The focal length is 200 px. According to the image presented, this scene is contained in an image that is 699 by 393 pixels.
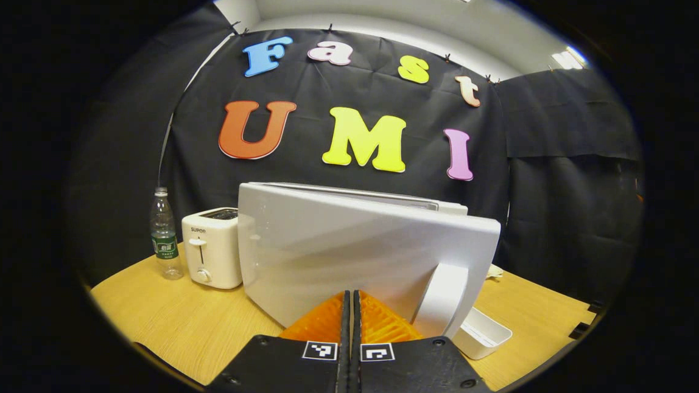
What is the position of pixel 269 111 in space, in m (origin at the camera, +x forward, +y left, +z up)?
(0.658, 0.319, 0.387)

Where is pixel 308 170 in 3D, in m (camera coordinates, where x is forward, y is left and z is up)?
(0.694, 0.150, 0.108)

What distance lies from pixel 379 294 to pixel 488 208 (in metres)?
0.945

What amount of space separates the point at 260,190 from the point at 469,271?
0.727 feet

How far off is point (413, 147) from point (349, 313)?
78.3 cm

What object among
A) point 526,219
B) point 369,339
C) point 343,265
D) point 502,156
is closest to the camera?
point 369,339

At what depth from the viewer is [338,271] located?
151mm

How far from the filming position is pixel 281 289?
7.66 inches

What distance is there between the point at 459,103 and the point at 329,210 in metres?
1.071

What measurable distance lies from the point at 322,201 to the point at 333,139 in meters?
0.608

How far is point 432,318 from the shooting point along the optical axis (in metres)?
0.090

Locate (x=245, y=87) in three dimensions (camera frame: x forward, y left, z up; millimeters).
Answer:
(623, 453, 536)

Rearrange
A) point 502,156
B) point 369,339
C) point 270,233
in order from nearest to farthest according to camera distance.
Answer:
point 369,339
point 270,233
point 502,156

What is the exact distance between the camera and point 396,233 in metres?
0.130

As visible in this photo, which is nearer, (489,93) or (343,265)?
(343,265)

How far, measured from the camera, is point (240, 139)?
62.5 centimetres

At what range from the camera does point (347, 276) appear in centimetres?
14.7

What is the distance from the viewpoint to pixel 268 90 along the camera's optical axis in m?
0.654

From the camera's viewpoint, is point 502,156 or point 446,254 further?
point 502,156

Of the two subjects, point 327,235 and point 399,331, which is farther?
point 327,235

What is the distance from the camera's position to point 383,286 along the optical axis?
0.132 m

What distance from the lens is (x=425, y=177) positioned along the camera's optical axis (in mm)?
758

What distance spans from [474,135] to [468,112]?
6.52 inches
